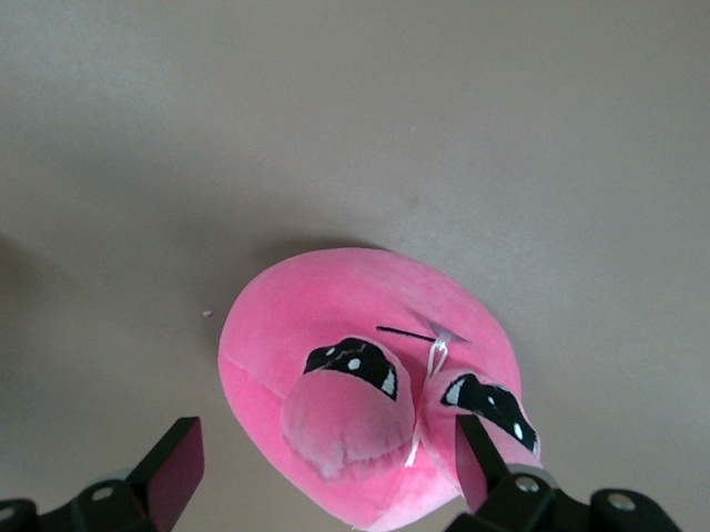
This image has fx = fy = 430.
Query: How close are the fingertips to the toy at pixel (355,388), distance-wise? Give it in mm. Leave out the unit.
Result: 19
